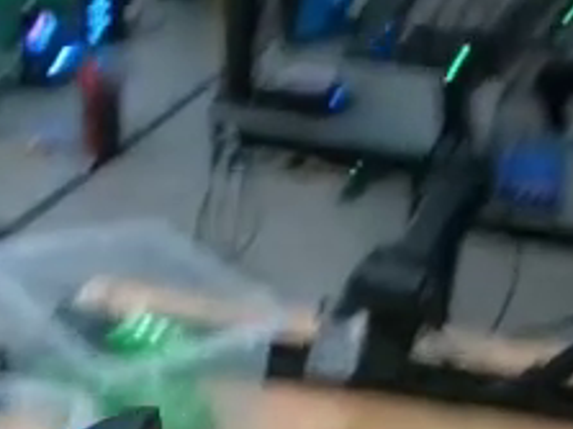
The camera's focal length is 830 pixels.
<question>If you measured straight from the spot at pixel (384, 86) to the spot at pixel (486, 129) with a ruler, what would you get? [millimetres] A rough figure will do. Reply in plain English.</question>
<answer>The distance of the spot at pixel (384, 86) from the spot at pixel (486, 129) is about 695 mm.</answer>
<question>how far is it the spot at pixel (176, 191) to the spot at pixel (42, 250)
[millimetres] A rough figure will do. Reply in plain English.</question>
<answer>The spot at pixel (176, 191) and the spot at pixel (42, 250) sit about 3139 mm from each other.</answer>
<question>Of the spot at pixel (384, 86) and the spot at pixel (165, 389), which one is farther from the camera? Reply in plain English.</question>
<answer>Between the spot at pixel (384, 86) and the spot at pixel (165, 389), the one that lies farther from the camera is the spot at pixel (384, 86).</answer>
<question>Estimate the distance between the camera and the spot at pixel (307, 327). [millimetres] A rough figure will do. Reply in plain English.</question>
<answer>Relative to the camera, the spot at pixel (307, 327) sits at a depth of 1001 mm.</answer>
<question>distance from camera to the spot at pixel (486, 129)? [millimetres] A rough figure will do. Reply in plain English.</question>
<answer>The spot at pixel (486, 129) has a depth from the camera of 970 mm.</answer>
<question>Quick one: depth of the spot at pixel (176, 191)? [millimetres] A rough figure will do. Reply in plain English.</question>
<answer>Seen from the camera, the spot at pixel (176, 191) lies at a depth of 3934 mm.</answer>
